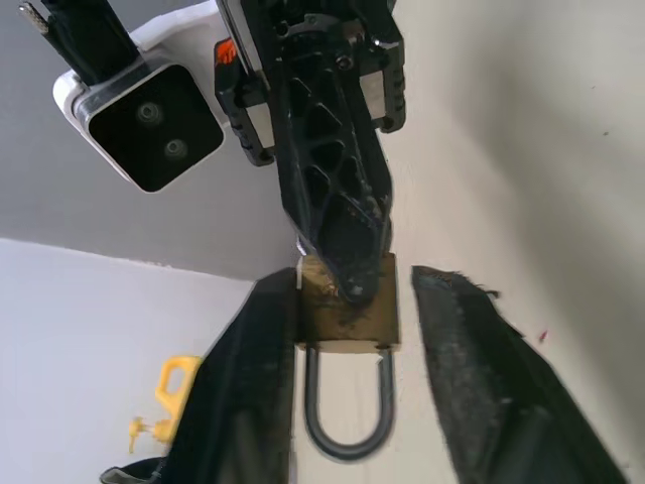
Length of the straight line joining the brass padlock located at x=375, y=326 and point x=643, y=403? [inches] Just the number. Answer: 4.8
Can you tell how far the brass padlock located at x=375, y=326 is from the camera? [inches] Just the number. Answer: 3.7
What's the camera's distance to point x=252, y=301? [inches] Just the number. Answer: 3.3
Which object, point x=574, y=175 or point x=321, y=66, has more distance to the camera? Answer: point x=574, y=175
